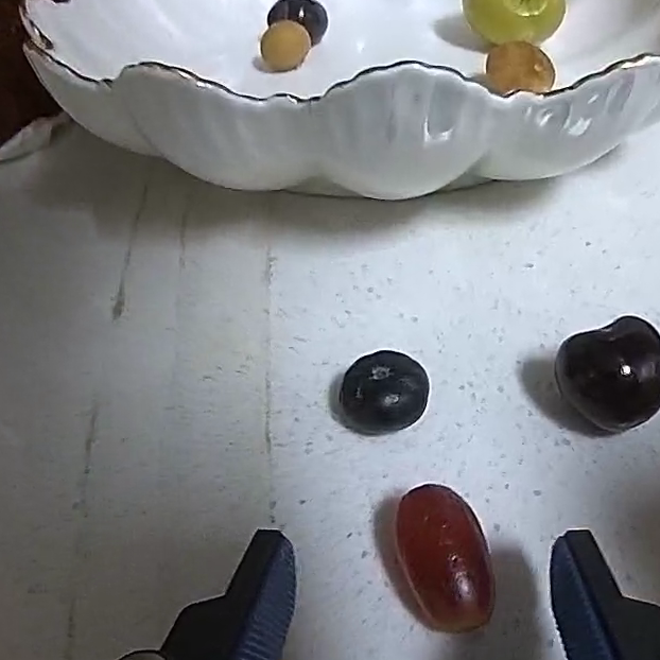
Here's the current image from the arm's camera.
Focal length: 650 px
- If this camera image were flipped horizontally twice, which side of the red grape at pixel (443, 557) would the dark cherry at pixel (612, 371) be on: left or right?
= right
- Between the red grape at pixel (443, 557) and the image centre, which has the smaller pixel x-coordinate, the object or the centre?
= the centre
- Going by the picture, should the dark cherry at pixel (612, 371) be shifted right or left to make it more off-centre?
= right
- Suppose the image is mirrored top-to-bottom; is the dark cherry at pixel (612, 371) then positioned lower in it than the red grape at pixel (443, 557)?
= yes
